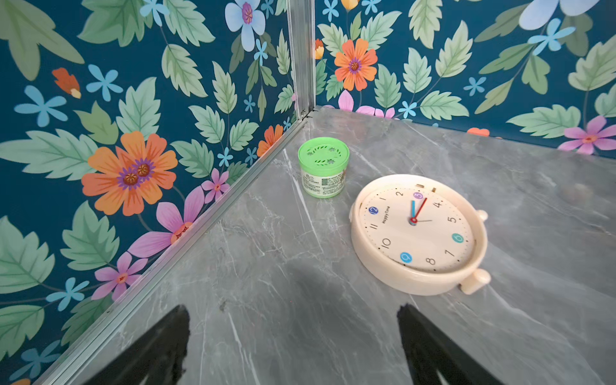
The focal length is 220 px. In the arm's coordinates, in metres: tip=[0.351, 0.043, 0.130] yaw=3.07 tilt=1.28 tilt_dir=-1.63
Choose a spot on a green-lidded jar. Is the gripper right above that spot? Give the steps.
Green-lidded jar: at (323, 166)
Where the gripper would land: (308, 372)
Gap right in the image ≈ 0.029 m
Gap up in the image ≈ 0.187 m
Image right, in the arm's axes = (cos(yaw), sin(yaw)) = (cos(3.07), sin(3.07)) = (-0.997, 0.072)
Image up, in the arm's axes = (-sin(yaw), cos(yaw)) = (-0.072, -0.997)
Move = gap right * image right + gap up * image up = 0.029 * (-0.997, 0.072) + 0.187 * (-0.072, -0.997) = (-0.042, -0.184) m
New position = tip + move = (0.351, 0.043) + (-0.042, -0.184) = (0.309, -0.141) m
Distance to move = sqrt((-0.042)^2 + (-0.184)^2) = 0.189 m
Lined up (within 0.02 m)? 0.189 >= 0.02, so no
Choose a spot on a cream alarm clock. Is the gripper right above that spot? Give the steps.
Cream alarm clock: at (417, 232)
Where the gripper would land: (308, 372)
Gap right in the image ≈ 0.118 m
Gap up in the image ≈ 0.100 m
Image right, in the arm's axes = (cos(yaw), sin(yaw)) = (cos(3.07), sin(3.07)) = (-0.997, 0.072)
Image up, in the arm's axes = (-sin(yaw), cos(yaw)) = (-0.072, -0.997)
Move = gap right * image right + gap up * image up = 0.118 * (-0.997, 0.072) + 0.100 * (-0.072, -0.997) = (-0.125, -0.091) m
New position = tip + move = (0.351, 0.043) + (-0.125, -0.091) = (0.226, -0.048) m
Distance to move = sqrt((-0.125)^2 + (-0.091)^2) = 0.155 m
Lined up (within 0.02 m)? 0.155 >= 0.02, so no
